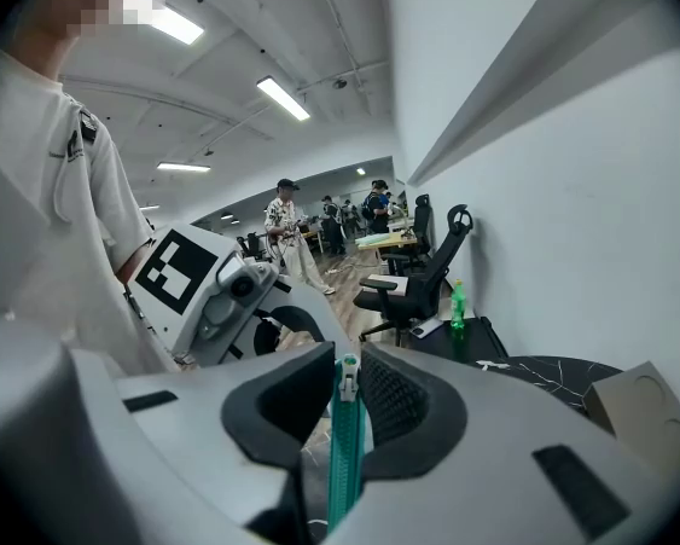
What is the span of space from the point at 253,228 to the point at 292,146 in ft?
7.646

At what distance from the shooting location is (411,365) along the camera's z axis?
75 millimetres

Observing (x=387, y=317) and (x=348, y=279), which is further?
(x=348, y=279)

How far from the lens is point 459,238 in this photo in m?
0.853

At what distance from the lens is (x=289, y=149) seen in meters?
3.396

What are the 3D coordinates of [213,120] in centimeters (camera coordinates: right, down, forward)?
(-227.7, -258.9, 219.7)

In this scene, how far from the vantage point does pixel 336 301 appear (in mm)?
2502

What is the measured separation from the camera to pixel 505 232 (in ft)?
2.301

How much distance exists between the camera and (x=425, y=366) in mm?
73

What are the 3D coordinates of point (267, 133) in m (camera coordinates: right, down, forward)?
(-1.634, -3.000, 3.209)

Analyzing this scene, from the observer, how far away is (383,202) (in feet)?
9.127

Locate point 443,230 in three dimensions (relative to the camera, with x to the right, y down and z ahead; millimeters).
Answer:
(1190, -471, 1866)

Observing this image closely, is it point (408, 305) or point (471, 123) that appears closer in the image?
point (471, 123)

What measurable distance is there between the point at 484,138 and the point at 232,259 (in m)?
1.185

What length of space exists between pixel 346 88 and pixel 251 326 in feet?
11.663

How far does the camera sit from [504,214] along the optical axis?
0.678m

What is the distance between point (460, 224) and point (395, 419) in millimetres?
1143

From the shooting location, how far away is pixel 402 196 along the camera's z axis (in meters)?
3.738

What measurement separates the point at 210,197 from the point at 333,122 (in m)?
3.610

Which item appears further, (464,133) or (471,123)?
(464,133)

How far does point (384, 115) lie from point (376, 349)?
4.315 m

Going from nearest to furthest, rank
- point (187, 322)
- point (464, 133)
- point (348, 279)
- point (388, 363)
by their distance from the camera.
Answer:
point (388, 363) < point (187, 322) < point (464, 133) < point (348, 279)

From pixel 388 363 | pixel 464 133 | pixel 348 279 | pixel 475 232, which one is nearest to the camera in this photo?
pixel 388 363
